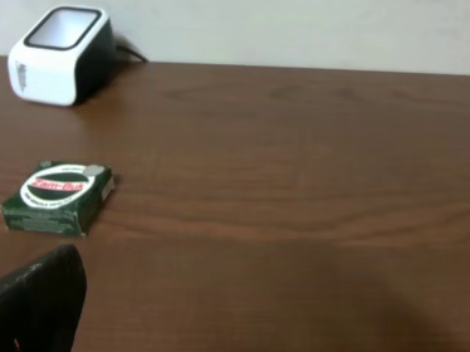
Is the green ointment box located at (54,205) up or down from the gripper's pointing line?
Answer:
down
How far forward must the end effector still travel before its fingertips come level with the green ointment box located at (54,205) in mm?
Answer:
186 millimetres
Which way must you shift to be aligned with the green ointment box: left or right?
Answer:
left
